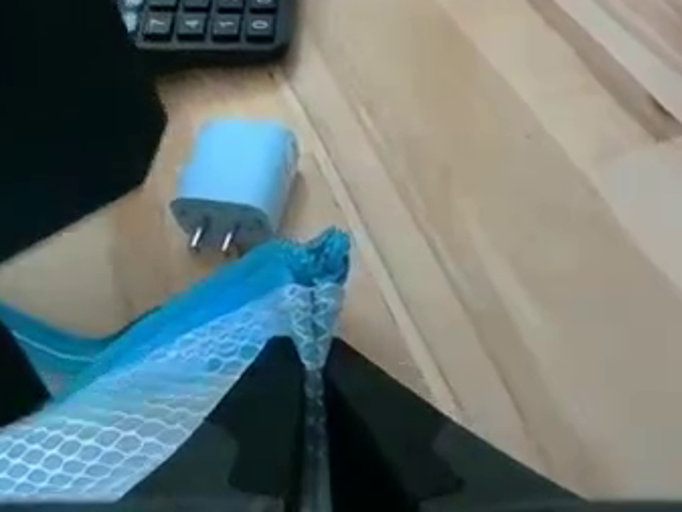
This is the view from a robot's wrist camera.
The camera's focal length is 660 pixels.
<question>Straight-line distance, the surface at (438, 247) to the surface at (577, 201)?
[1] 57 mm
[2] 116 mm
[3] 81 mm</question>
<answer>1</answer>
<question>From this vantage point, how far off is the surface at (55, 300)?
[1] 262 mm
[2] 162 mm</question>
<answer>1</answer>
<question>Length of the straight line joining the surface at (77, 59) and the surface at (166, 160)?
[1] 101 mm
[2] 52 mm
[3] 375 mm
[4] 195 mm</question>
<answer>4</answer>
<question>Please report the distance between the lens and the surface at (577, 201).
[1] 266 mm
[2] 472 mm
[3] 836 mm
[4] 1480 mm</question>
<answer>1</answer>
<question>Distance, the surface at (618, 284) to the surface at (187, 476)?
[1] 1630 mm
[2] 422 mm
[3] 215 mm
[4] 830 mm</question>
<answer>3</answer>
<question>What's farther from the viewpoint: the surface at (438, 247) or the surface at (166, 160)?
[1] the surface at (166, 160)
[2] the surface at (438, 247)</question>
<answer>1</answer>
